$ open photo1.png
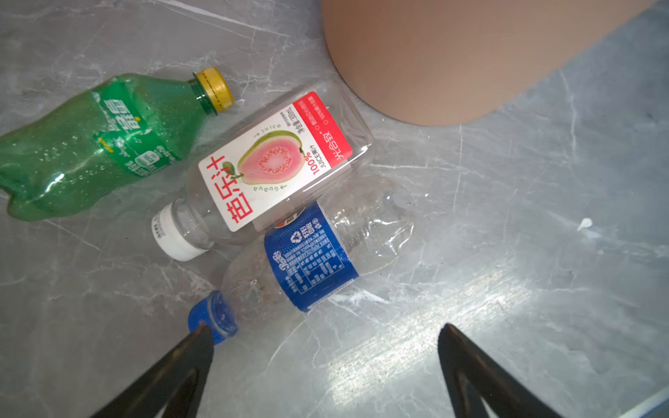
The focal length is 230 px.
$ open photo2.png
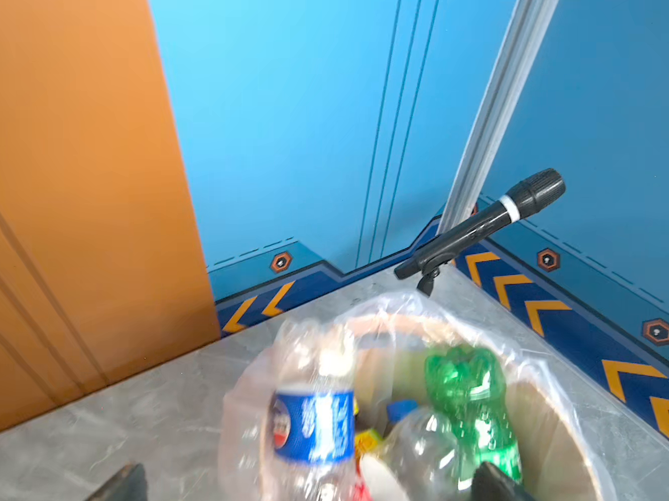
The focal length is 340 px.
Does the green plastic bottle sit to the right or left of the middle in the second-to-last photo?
left
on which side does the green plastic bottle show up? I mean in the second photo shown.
right
